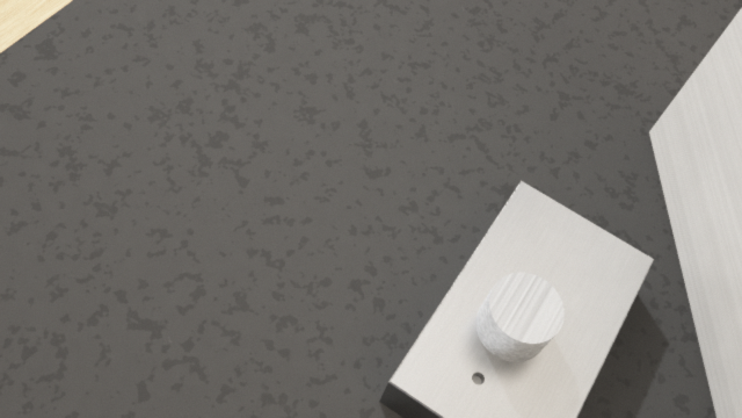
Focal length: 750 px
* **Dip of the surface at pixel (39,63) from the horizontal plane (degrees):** 0
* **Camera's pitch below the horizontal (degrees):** 58
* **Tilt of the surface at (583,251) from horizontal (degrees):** 0
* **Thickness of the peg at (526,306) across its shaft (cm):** 2.5
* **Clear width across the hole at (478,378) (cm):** 0.4
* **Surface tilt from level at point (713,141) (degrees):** 90
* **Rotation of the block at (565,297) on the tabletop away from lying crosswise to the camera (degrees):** 57
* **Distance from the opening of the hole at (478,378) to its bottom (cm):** 0.4
